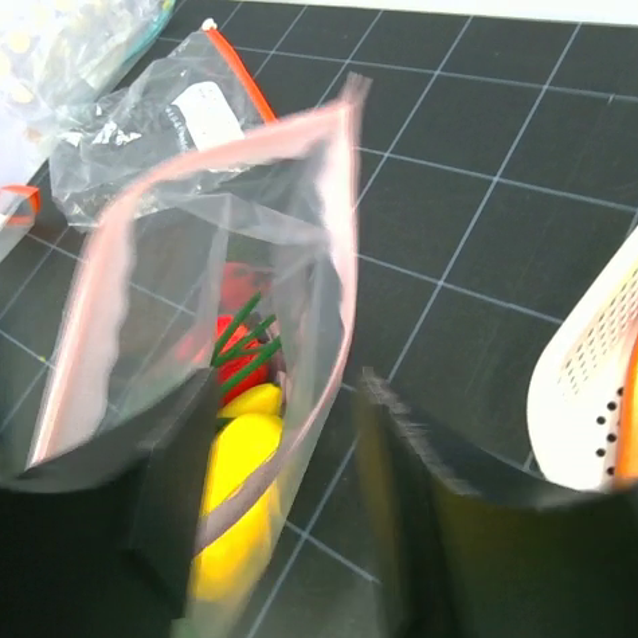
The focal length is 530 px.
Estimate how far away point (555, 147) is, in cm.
43.6
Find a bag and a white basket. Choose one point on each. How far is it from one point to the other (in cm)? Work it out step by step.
Bag: pixel (190, 101), depth ≈ 58.9 cm
White basket: pixel (580, 370), depth ≈ 31.4 cm
Difference across the image ≈ 40.1 cm
Depth difference = 58.9 − 31.4 = 27.5 cm
Straight-line distance = √(difference across the image² + depth difference²) = √(40.1² + 27.5²) = 48.6 cm
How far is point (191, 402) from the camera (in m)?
0.12
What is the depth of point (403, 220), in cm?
45.2
